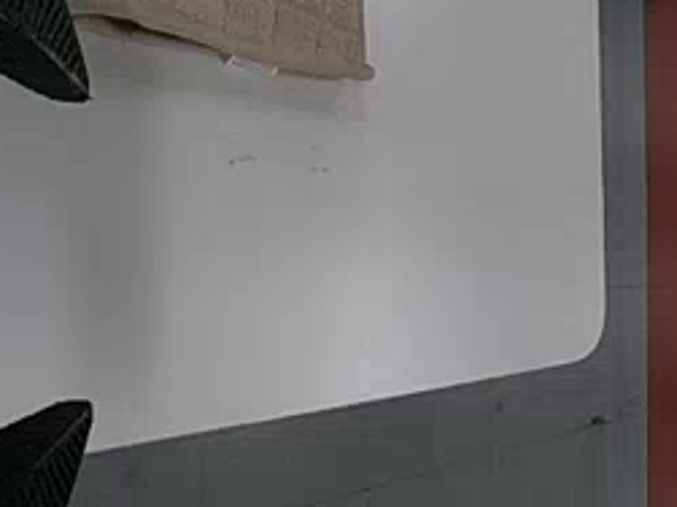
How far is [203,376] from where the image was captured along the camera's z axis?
11.72 inches

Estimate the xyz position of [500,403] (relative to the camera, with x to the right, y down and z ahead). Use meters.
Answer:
(0.448, 0.416, 1.639)

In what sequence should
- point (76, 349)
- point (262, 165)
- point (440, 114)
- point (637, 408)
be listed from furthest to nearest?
1. point (637, 408)
2. point (440, 114)
3. point (262, 165)
4. point (76, 349)

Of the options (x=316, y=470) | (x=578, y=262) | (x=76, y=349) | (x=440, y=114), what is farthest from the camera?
(x=316, y=470)

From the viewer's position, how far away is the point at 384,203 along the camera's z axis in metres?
0.362

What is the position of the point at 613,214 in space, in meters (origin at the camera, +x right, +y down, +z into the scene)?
(0.899, -0.128, 1.932)

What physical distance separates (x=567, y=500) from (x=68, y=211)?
6.277 feet

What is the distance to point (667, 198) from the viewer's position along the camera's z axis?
6.928 feet

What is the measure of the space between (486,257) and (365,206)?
0.110 meters

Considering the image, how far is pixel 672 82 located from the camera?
213.8 cm

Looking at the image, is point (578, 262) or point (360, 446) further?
point (360, 446)

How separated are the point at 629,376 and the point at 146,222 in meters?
2.058

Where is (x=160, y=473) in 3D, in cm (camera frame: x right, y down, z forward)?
(-34.5, 42.6, 112.6)

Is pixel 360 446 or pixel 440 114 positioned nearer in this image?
pixel 440 114

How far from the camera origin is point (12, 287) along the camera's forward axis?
0.249 metres

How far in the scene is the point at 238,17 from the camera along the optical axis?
292mm

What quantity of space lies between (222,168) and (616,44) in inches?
79.56

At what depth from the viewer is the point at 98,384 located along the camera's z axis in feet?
0.883

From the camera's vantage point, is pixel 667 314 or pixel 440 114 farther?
pixel 667 314

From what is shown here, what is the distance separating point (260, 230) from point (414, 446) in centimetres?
127.7

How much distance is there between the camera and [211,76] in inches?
11.76

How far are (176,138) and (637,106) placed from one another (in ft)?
6.872

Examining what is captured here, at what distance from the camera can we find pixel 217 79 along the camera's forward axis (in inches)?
11.84
